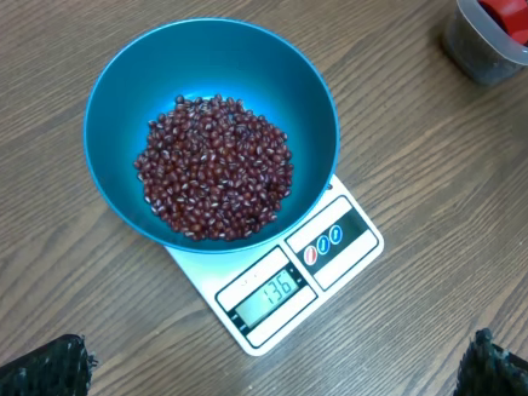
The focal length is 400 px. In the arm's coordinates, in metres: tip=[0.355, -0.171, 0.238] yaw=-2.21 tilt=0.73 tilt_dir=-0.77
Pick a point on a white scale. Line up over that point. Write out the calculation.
White scale: pixel (268, 283)
Where the gripper would land: (247, 335)
Offset right in the image ≈ 0.016 m
Offset up in the image ≈ 0.041 m
Image right, in the arm's axes = (cos(yaw), sin(yaw)) = (cos(-2.21), sin(-2.21)) = (-0.597, -0.803)
Image up, in the arm's axes = (-sin(yaw), cos(yaw)) = (0.803, -0.597)
Move = offset right × image right + offset up × image up = 0.016 × (-0.597, -0.803) + 0.041 × (0.803, -0.597) = (0.023, -0.037) m
Target = tip + move = (0.355, -0.171) + (0.023, -0.037) = (0.378, -0.208) m
Length of the move = √(0.023² + (-0.037)²) = 0.044 m
Already lined up (within 0.02 m)? 0.044 ≥ 0.02, so no
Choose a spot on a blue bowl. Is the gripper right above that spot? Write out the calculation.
Blue bowl: pixel (205, 56)
Where the gripper would land: (247, 335)
Offset right in the image ≈ -0.041 m
Offset up in the image ≈ 0.206 m
Image right, in the arm's axes = (cos(yaw), sin(yaw)) = (cos(-2.21), sin(-2.21)) = (-0.597, -0.803)
Image up, in the arm's axes = (-sin(yaw), cos(yaw)) = (0.803, -0.597)
Move = offset right × image right + offset up × image up = -0.041 × (-0.597, -0.803) + 0.206 × (0.803, -0.597) = (0.190, -0.090) m
Target = tip + move = (0.355, -0.171) + (0.190, -0.090) = (0.545, -0.261) m
Length of the move = √(0.190² + (-0.090)²) = 0.210 m
Lined up (within 0.02 m)? 0.210 ≥ 0.02, so no
